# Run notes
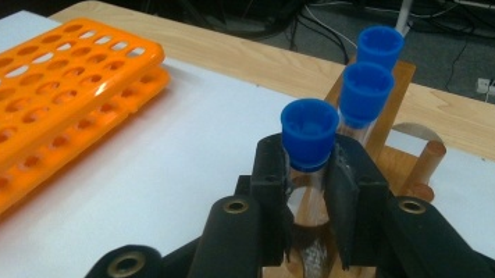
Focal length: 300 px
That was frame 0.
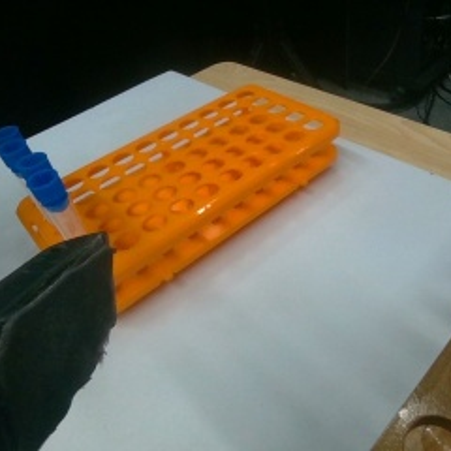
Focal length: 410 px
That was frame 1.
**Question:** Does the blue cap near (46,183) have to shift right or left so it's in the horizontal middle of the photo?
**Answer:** right

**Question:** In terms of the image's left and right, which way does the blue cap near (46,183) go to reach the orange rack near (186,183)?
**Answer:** right

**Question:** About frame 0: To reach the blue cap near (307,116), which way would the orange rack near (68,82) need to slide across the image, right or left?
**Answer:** right

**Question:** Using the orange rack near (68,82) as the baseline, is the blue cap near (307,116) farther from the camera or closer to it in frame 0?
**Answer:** closer

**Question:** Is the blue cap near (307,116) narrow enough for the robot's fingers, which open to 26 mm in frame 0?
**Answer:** Yes

